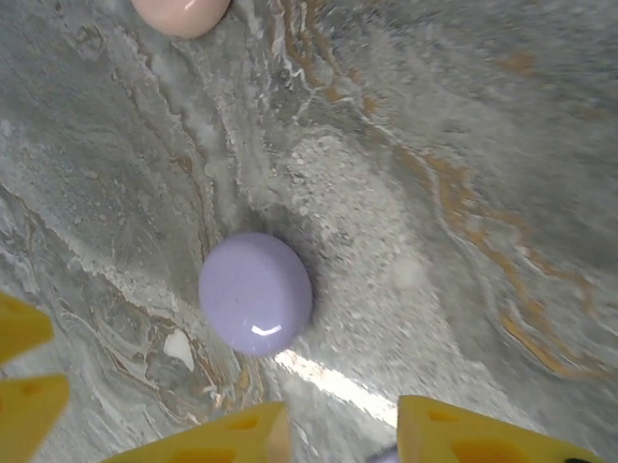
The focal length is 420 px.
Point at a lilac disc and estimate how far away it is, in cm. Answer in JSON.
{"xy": [256, 292], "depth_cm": 15.8}
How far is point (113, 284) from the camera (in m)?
0.23
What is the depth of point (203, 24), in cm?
16.4
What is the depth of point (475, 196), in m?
0.14
